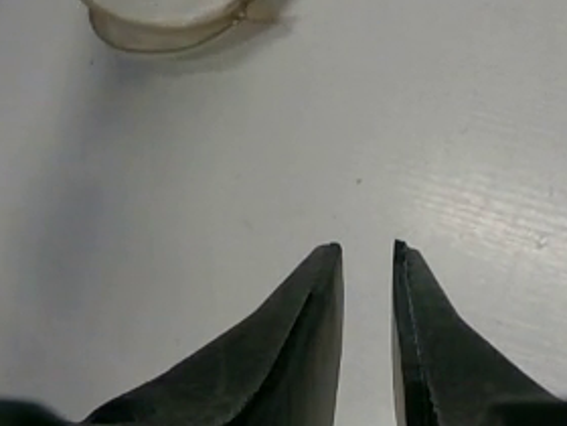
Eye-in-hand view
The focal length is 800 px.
Operator: Could you tell me how far apart the point at (98, 17) and the point at (282, 134) really are (centimetres)?
Robot: 17.8
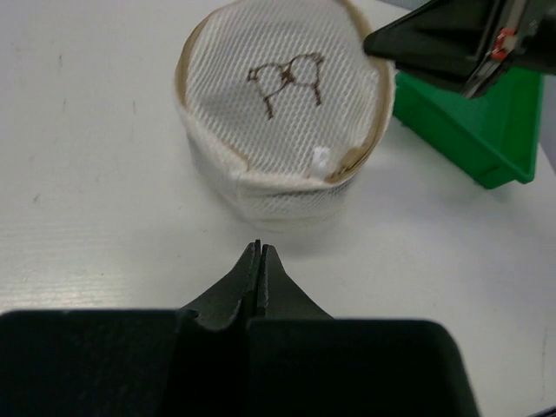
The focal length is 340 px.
Operator: Could you tell me how far apart the point at (27, 372) and the point at (41, 327) really are (centimetres)?
Robot: 0.4
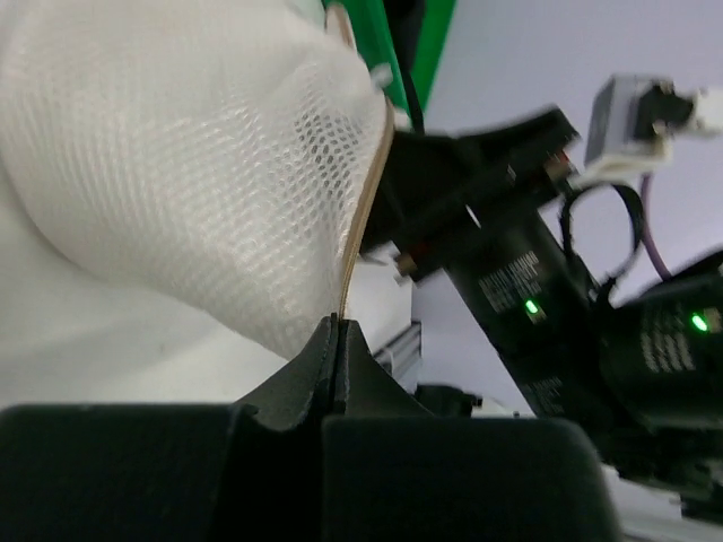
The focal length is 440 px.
Operator: Could you tell me how far apart the point at (643, 353) and the point at (34, 23) really are (centimetres)?
Robot: 27.4
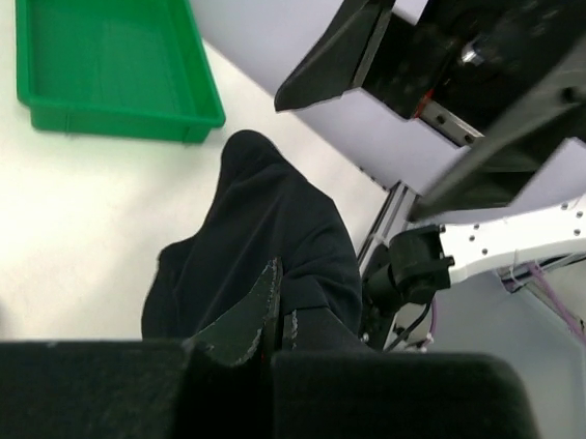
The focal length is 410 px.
Operator: Could you tell me how far apart the point at (278, 292) and the point at (533, 175) really are (centimetres)?
Robot: 15.0
